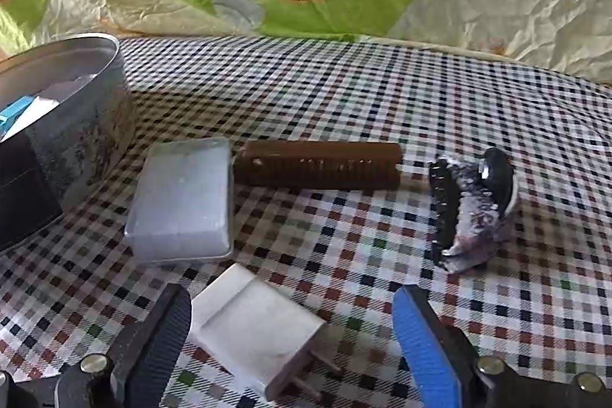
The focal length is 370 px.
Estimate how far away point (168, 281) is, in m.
0.17
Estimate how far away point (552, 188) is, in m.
0.21
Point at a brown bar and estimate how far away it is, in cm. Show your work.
Pixel: (264, 163)
Opposite edges: (234, 163), (396, 166)
Size in pixels = sqrt((396 - 234)**2 + (166 - 163)**2) = 162 px
True size ~ 9.4 cm
Depth = focal length * true size / size in pixels = 370 * 9.4 / 162 = 21.5 cm
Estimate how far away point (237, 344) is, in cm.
12.6
